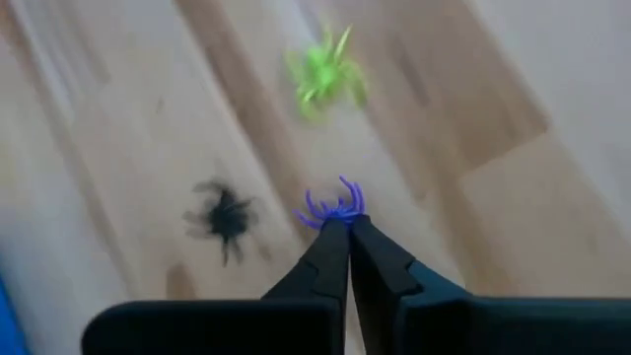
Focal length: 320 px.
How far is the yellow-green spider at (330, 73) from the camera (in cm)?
10.5
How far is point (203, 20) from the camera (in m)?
0.12
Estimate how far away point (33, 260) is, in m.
0.17
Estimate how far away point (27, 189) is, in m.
0.16
